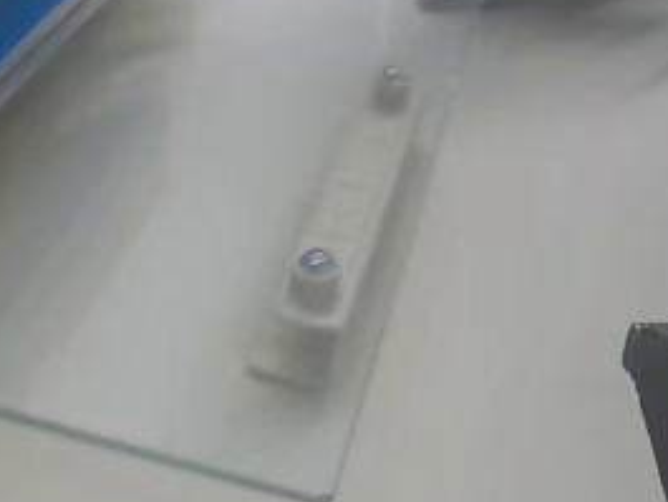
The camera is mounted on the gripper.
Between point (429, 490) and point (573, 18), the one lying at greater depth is point (573, 18).
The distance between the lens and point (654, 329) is 10.3 centimeters.
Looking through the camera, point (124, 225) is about 30.9 centimeters away.
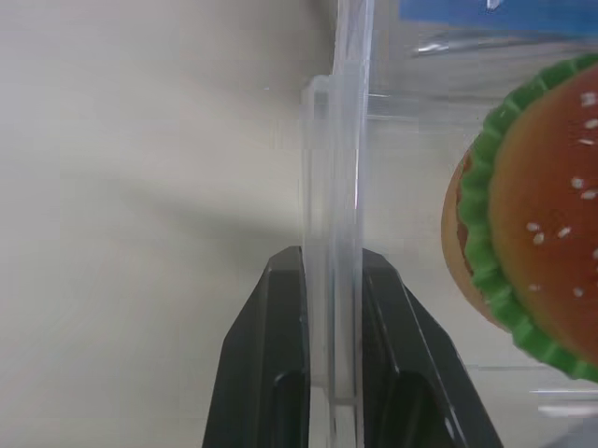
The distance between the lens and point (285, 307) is 6.9 centimeters.
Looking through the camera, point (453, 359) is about 6.3 centimeters away.
